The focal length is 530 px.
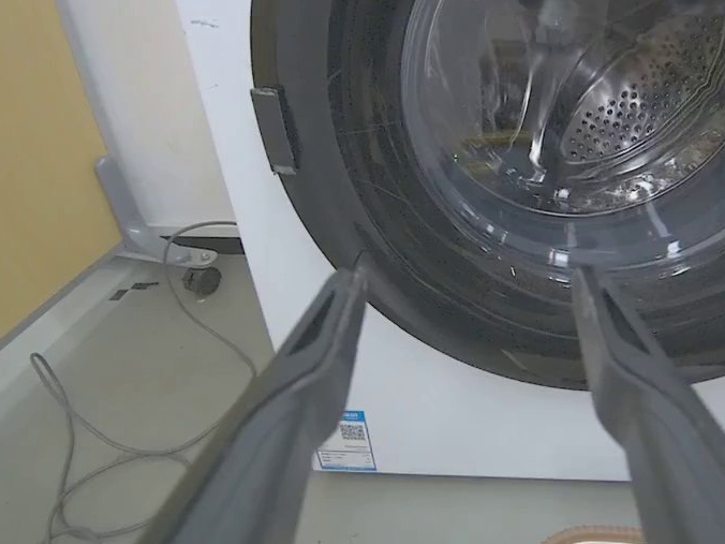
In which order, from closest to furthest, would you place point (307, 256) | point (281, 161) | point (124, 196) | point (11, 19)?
point (281, 161), point (307, 256), point (11, 19), point (124, 196)

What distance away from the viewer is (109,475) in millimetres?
774

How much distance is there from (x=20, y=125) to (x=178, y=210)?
31.2 cm

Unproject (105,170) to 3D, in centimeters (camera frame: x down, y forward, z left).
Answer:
(-19.1, 108.3, 47.1)

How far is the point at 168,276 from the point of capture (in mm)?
1174

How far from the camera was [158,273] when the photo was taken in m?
1.196

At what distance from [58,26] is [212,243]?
45.5 cm

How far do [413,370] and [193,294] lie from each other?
0.685 m

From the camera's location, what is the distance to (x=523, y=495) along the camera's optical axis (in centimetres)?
60.7

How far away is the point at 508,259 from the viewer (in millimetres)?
435

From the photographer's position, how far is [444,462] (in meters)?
0.610

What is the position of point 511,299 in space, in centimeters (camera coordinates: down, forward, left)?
(2.4, 42.4, -12.1)

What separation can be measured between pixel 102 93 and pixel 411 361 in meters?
0.855

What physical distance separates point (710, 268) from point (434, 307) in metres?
0.223

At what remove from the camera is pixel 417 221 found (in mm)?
422

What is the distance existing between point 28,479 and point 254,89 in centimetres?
68.9

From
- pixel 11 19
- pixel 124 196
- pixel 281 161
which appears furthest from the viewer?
pixel 124 196

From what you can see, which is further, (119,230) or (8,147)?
(119,230)

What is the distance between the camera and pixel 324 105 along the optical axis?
1.221 ft

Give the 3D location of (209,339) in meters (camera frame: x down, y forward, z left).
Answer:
(0.116, 0.982, 0.257)

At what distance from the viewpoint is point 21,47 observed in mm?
919

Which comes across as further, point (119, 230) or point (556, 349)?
point (119, 230)

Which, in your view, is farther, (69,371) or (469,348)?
(69,371)
